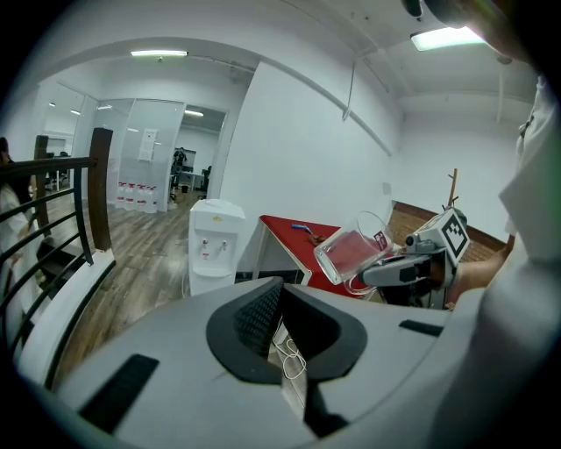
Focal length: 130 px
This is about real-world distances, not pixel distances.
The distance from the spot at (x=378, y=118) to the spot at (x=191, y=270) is 104 in.
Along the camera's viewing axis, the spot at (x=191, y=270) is 27 in out.
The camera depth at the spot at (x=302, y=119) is 41 in.
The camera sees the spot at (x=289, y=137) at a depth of 41 in.
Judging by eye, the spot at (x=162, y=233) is 62 in from the camera.
